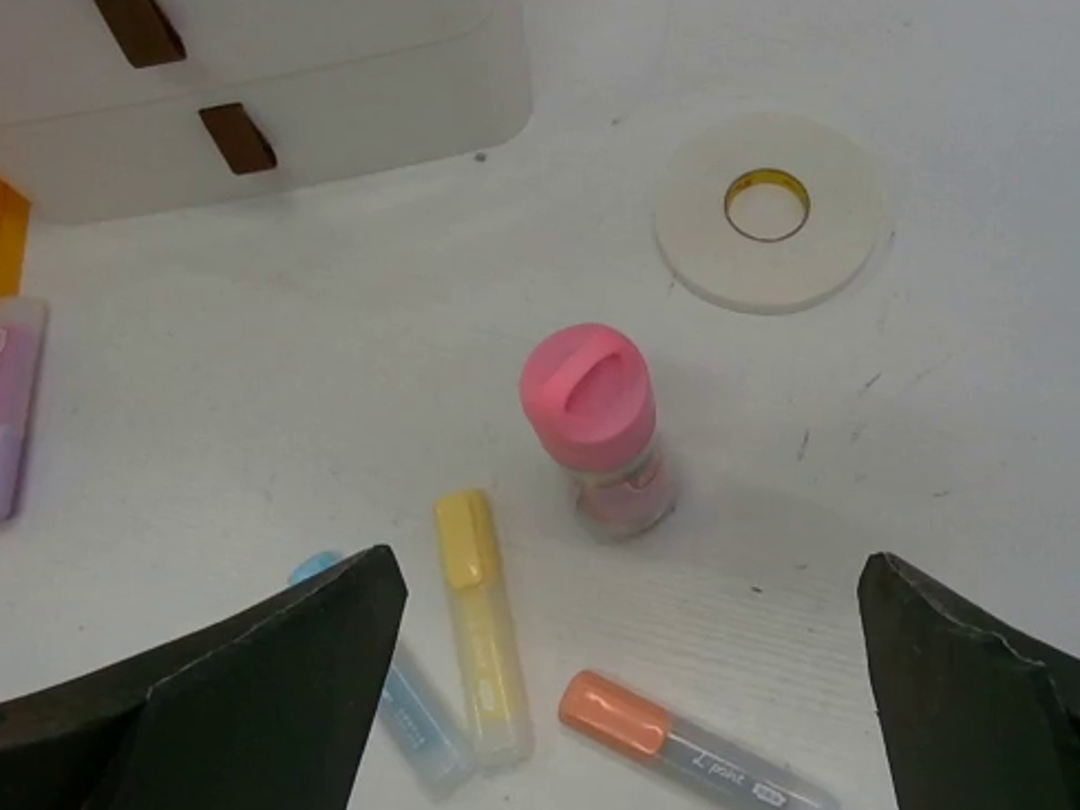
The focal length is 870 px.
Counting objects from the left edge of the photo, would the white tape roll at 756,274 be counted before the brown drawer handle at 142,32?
no
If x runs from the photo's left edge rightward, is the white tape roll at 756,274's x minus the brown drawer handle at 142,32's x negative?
no
